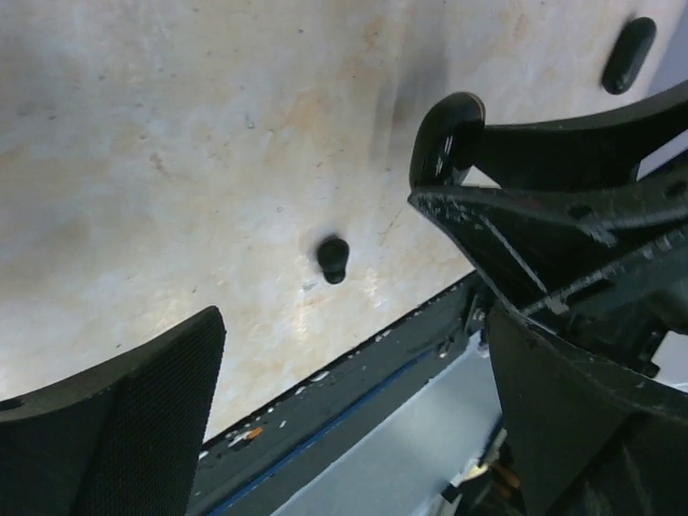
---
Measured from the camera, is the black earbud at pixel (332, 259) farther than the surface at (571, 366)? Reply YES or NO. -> YES.
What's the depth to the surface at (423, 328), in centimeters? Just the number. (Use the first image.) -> 40.3
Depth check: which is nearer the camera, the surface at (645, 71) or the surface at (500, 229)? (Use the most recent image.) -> surface at (500, 229)
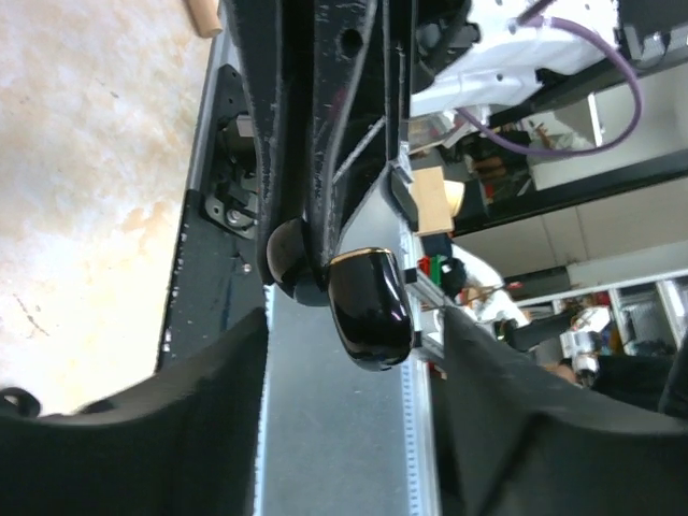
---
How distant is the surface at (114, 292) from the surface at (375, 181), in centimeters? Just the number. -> 23.7
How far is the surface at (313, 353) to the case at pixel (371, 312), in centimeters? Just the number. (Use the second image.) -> 43.1
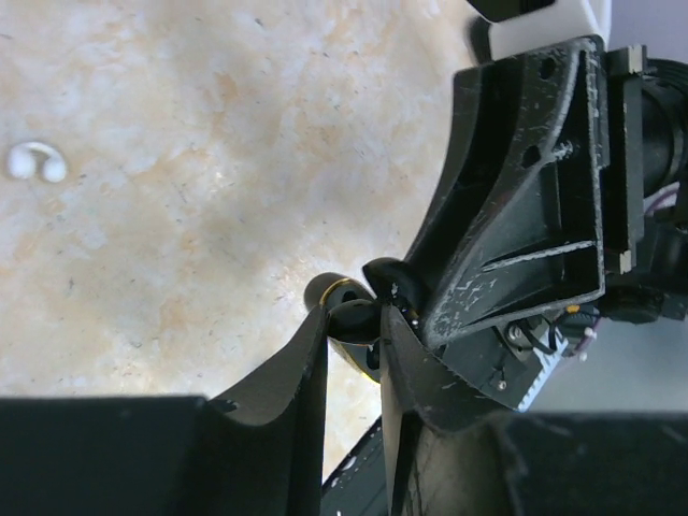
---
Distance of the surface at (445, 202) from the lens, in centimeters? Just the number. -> 20.4
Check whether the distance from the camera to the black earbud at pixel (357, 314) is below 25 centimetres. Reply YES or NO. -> YES.
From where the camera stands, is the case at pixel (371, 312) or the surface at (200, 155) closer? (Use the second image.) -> case at pixel (371, 312)
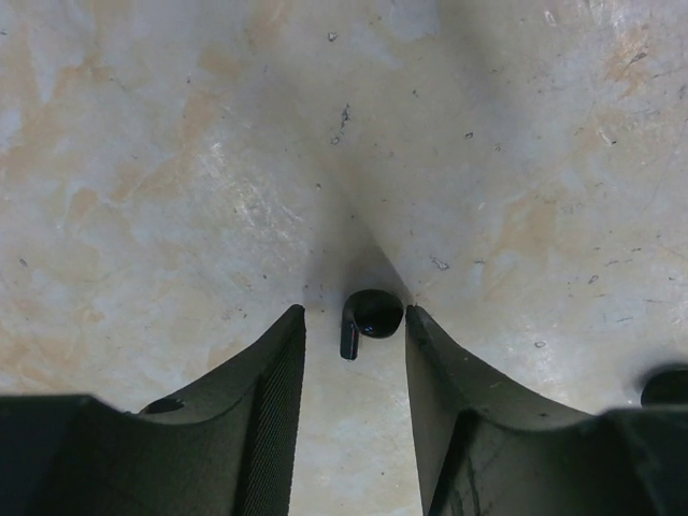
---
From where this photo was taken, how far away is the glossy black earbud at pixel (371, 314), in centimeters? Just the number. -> 14.9
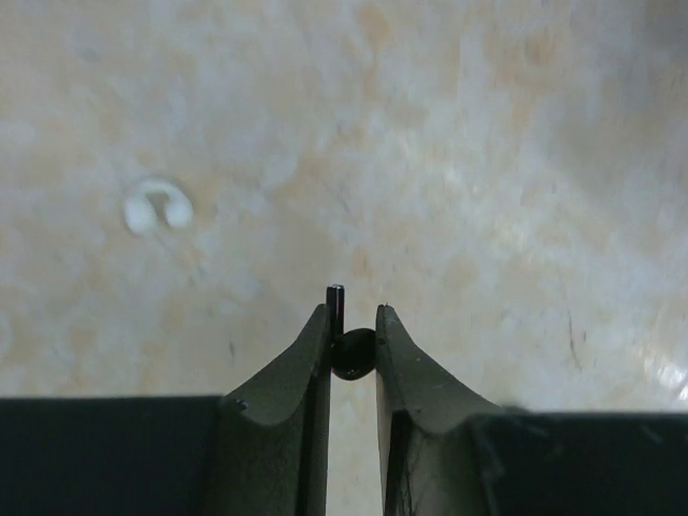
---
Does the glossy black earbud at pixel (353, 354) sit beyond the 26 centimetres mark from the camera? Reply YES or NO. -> NO.
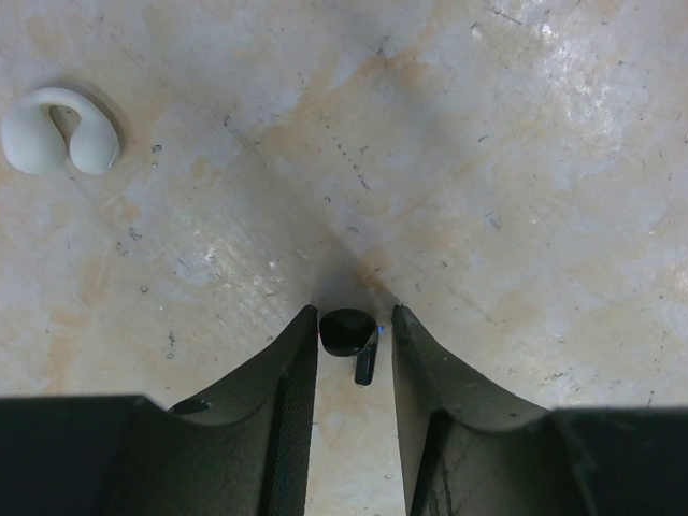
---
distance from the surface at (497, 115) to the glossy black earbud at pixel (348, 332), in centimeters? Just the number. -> 7.9
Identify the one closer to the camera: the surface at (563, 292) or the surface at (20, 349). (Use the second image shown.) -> surface at (20, 349)
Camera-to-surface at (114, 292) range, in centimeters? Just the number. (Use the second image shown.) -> 34.1
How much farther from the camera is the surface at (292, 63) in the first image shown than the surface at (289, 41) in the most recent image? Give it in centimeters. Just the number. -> 6.5
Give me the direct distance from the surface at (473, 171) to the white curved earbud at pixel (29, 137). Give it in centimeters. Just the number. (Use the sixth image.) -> 11.9
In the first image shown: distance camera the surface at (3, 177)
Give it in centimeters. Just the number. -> 13.4
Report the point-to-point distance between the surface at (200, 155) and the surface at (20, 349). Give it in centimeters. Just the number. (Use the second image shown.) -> 24.2
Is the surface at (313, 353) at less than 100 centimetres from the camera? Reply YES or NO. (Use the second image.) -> YES.
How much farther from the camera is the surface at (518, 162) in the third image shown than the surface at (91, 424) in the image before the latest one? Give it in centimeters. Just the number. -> 14.3
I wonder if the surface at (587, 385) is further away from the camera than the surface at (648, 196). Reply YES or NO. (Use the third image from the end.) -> YES.
